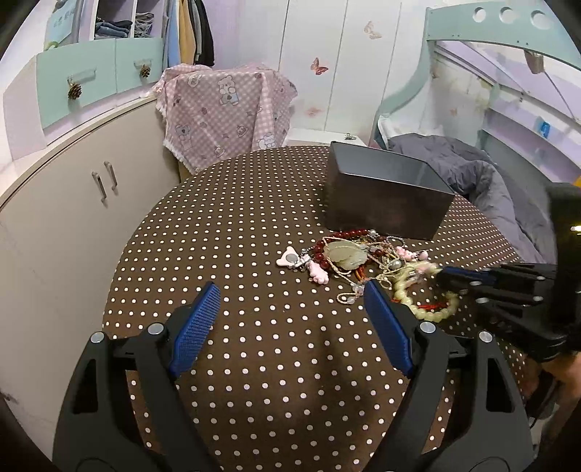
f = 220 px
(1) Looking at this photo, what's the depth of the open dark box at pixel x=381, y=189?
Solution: around 19.9 cm
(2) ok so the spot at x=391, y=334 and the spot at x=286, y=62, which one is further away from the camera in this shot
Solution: the spot at x=286, y=62
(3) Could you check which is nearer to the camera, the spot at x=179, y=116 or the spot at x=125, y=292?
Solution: the spot at x=125, y=292
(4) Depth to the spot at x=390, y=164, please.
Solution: around 27.1 cm
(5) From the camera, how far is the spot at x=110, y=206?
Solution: around 55.1 cm
